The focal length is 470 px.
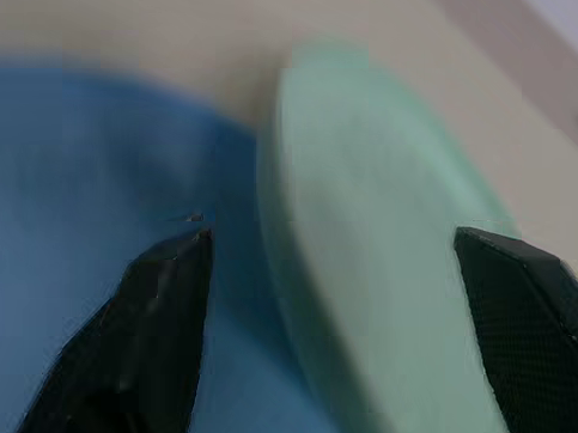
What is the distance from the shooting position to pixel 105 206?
5.06 inches

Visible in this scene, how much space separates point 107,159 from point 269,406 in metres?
0.081

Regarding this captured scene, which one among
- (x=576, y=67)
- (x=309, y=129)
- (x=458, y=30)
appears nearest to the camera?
(x=309, y=129)

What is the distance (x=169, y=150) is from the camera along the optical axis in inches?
5.75

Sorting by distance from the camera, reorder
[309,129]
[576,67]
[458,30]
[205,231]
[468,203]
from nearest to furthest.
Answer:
[205,231]
[309,129]
[468,203]
[458,30]
[576,67]

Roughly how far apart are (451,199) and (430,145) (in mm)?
29

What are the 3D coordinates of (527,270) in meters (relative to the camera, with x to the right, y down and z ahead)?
(0.038, 0.009, 0.076)

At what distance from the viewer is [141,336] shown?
0.213 ft

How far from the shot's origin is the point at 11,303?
10.6 cm

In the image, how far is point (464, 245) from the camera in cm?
9.9

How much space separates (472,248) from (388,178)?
114 millimetres

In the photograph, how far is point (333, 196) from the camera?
0.575 feet

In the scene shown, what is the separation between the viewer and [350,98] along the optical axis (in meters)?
0.209

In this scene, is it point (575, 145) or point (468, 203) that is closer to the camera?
point (468, 203)

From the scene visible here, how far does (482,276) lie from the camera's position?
0.090m

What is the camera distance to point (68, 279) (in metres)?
0.115

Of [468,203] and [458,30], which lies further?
[458,30]

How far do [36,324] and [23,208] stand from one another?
0.029 metres

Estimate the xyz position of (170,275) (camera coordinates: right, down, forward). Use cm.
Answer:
(-1.9, 0.9, 7.6)

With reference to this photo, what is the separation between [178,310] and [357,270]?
95 millimetres

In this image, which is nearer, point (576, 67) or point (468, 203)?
point (468, 203)

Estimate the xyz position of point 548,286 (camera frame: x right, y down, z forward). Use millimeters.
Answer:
(40, 11, 72)
